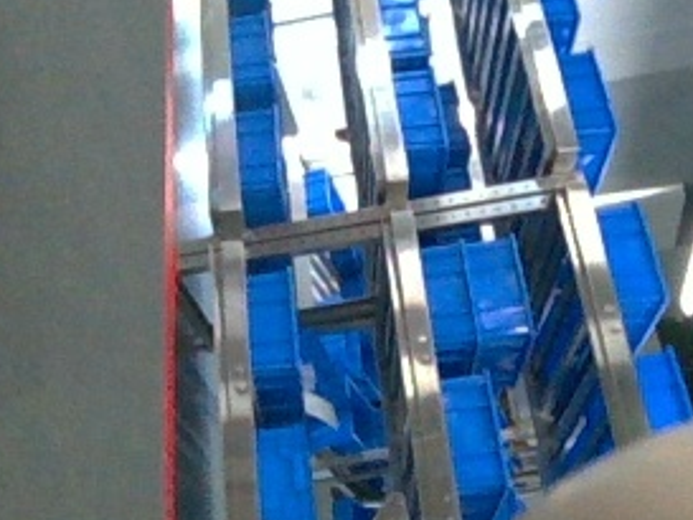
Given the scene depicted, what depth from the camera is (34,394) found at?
457mm

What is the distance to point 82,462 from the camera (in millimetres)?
496

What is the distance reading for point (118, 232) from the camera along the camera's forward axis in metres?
0.621

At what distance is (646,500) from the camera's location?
0.090 m

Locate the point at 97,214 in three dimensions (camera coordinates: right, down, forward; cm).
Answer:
(-14.4, -2.6, 58.9)

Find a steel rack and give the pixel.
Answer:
(392, 239)

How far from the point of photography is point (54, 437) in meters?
0.470

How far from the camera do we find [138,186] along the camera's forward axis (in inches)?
26.93

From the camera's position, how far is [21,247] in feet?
1.558

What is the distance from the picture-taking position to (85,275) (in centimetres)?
55.1

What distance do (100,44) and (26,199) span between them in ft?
0.657

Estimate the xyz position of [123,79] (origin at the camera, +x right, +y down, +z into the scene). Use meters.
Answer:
(-0.152, -0.123, 0.696)

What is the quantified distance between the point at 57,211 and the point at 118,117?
0.153 meters
